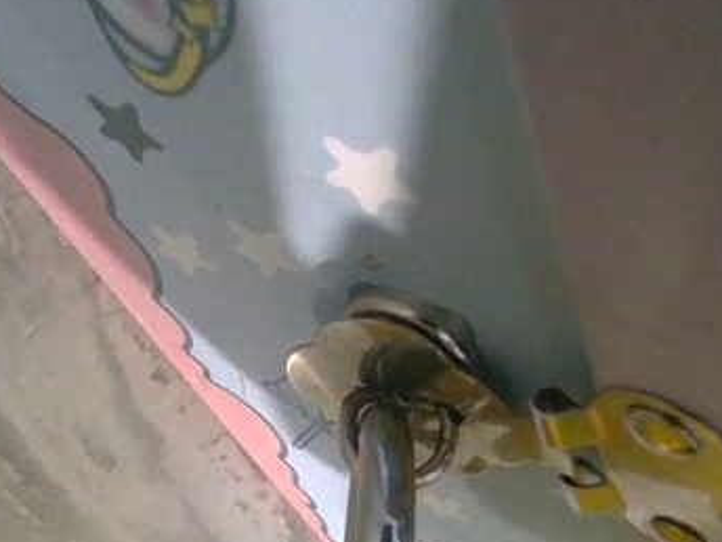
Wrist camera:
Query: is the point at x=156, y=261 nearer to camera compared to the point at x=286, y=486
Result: yes
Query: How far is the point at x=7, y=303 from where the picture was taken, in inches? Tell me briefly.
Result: The point at x=7, y=303 is at a depth of 3.3 inches.
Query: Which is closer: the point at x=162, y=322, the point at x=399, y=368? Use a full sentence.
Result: Depth-wise, of the point at x=162, y=322 and the point at x=399, y=368, the nearer is the point at x=399, y=368.
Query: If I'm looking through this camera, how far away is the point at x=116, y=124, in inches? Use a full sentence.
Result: The point at x=116, y=124 lies at roughly 2.6 inches from the camera.
